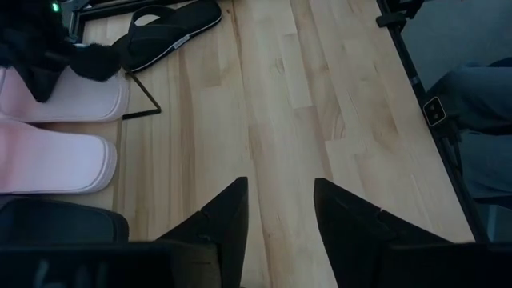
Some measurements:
- if the hand moves 0.4 m straight ahead, does it still fall short of the pale pink slide near 86,100
Reply YES or NO.
- NO
- Guess how far the flip-flop near 54,162 is from the lens. (in meters)
- 0.367 m
- Tell me the sideways distance I'd have to cover to line up with the pale pink slide near 86,100. (in meters)
- 0.276 m to the left
